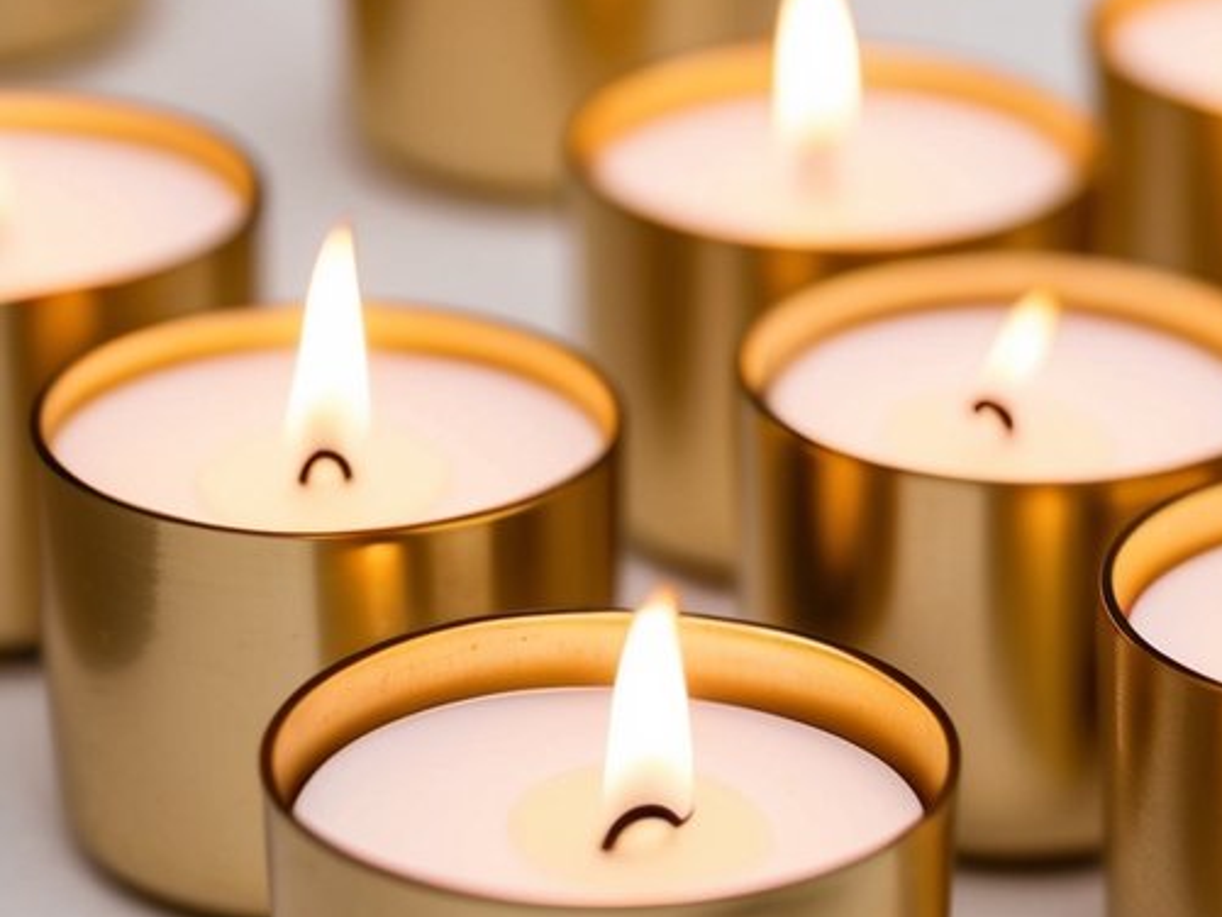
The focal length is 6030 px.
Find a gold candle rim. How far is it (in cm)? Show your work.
Location: (593, 664)
Edge pixels: (274, 718), (957, 735)
Apparent size = sqrt((957 - 274)**2 + (735 - 718)**2) = 683 px
Physical size ~ 5.5 cm
Distance = focal length * physical size / apparent size = 6030 * 5.5 / 683 = 48.6 cm
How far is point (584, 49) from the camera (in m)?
0.651
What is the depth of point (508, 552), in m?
0.511
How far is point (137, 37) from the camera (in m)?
0.699
